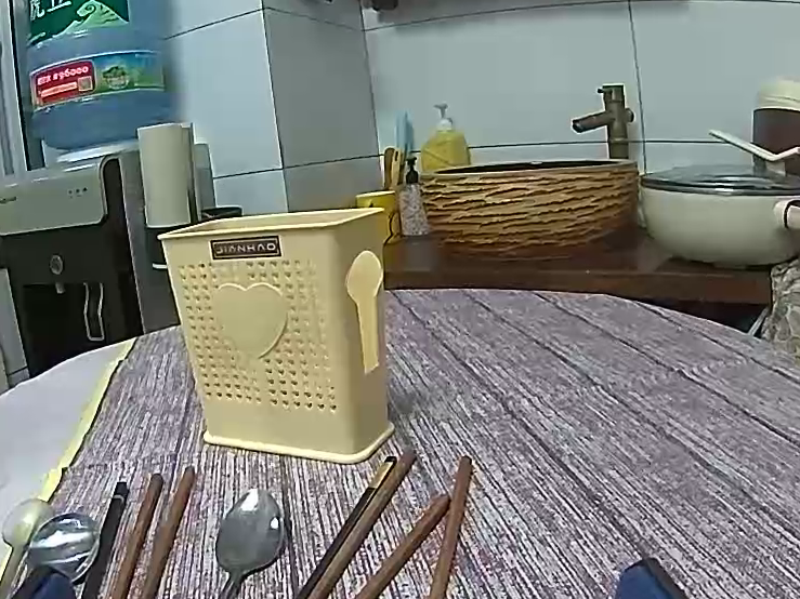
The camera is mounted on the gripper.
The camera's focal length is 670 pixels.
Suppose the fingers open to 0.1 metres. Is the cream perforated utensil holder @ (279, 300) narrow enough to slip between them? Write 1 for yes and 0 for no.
0
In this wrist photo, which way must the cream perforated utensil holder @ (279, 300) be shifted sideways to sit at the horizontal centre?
right
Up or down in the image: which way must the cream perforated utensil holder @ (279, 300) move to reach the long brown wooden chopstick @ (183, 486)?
down
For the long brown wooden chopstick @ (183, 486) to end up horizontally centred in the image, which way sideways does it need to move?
right
